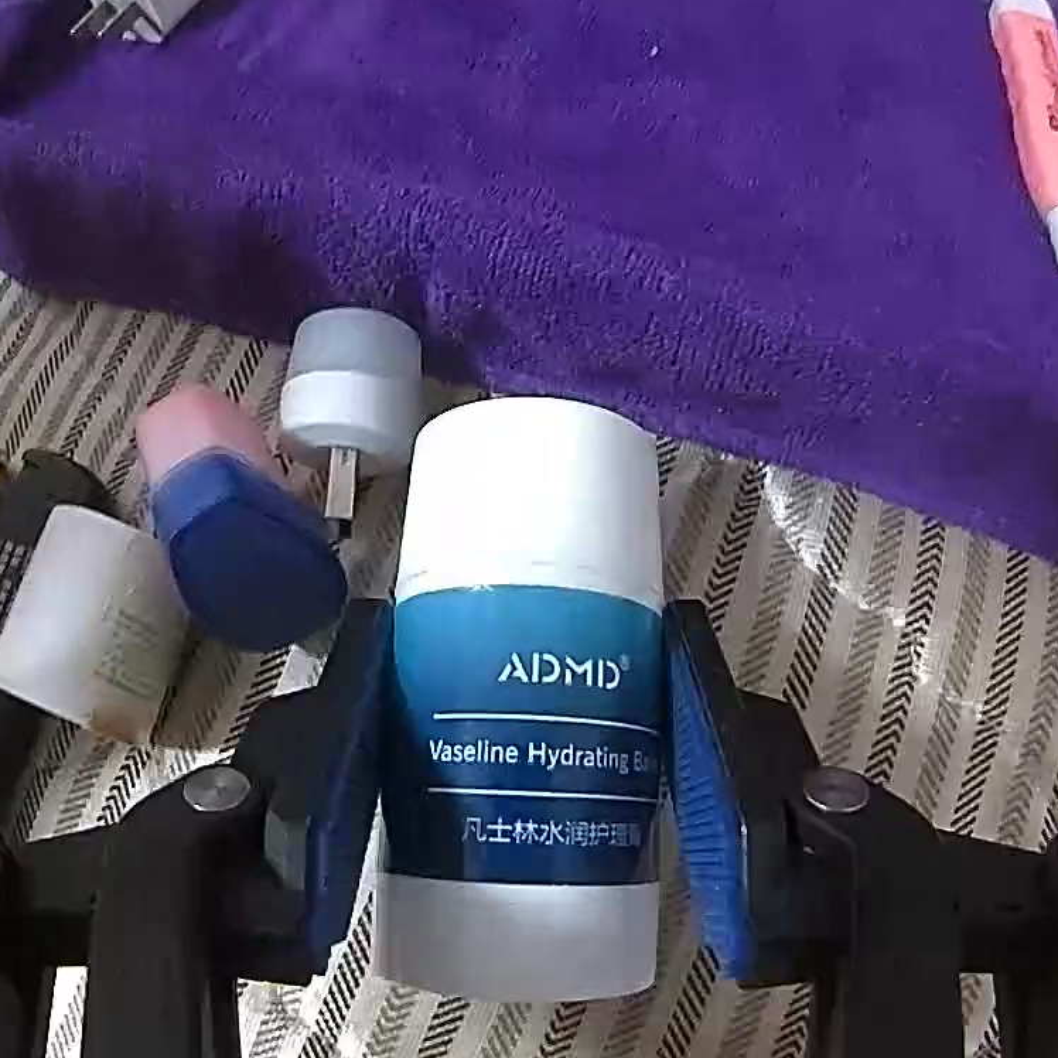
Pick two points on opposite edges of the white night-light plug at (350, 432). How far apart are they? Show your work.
True size ≈ 3.3 cm
Endpoints: (350, 309), (350, 518)
Size in pixels = 518 - 309 = 209 px
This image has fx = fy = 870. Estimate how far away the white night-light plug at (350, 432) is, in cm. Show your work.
Distance = focal length · true size / size in pixels = 870 · 3.3 / 209 = 13.7 cm
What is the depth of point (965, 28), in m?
0.185
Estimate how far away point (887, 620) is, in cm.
12.4
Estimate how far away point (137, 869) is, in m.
0.063
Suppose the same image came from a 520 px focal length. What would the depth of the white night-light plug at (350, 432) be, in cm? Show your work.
Distance = focal length · true size / size in pixels = 520 · 3.3 / 209 = 8.2 cm
